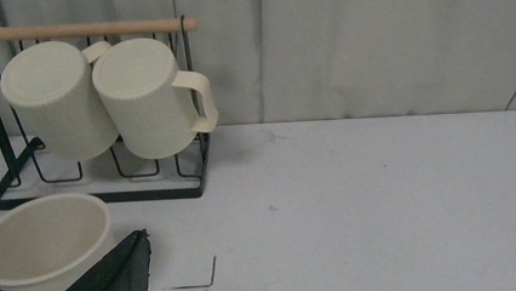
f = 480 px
From the fingertips, how far forward (along the gripper axis) is the cup at column 139, row 83, in m? Answer: 0.304
Relative to my fingertips, how far to the side is the cup at column 139, row 83, in m? Count left as positive. Answer: +0.137
